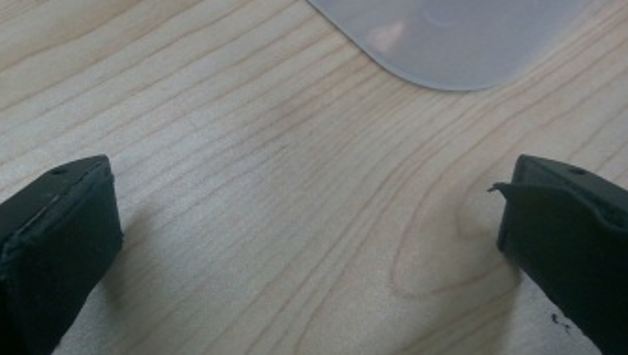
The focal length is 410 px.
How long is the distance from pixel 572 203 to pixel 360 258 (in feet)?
0.145

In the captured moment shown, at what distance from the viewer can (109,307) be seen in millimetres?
88

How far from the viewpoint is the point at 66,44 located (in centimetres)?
11.4

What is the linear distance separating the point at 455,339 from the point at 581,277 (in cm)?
3.1

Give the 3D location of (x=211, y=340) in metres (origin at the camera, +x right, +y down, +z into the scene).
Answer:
(-0.023, 0.036, 0.088)

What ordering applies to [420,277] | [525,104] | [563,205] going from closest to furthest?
1. [563,205]
2. [420,277]
3. [525,104]

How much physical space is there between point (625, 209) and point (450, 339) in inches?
1.73

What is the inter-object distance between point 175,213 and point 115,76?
4.6cm

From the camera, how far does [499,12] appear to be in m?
0.133

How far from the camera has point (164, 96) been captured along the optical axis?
111 mm

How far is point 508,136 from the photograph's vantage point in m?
0.116

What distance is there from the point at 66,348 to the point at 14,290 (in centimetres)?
4.0

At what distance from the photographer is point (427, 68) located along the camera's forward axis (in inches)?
4.79

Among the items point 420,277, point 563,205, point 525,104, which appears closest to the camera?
point 563,205

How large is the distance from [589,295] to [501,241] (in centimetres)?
3.0

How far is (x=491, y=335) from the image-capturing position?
0.095 meters

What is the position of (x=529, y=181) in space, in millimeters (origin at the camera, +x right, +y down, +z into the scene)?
(44, 1, 88)

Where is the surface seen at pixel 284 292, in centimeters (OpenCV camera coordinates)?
(-0.7, 2.7, 9.4)

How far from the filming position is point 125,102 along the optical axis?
0.109 meters

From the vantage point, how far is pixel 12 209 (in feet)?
0.203

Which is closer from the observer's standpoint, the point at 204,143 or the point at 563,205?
the point at 563,205

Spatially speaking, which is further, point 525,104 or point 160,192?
point 525,104

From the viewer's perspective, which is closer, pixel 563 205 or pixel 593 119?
pixel 563 205
